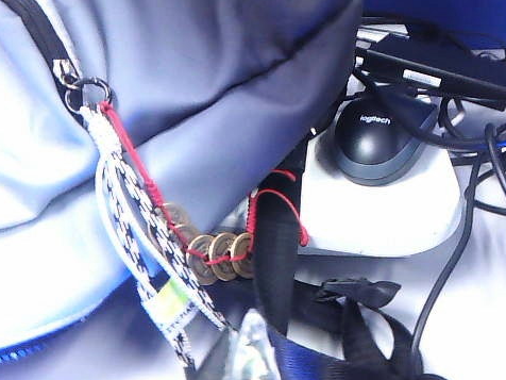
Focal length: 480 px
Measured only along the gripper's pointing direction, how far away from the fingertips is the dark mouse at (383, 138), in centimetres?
Roughly 21.3 centimetres
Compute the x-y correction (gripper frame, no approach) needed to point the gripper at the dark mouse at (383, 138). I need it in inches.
Right: 2.8 inches, down: 3.3 inches
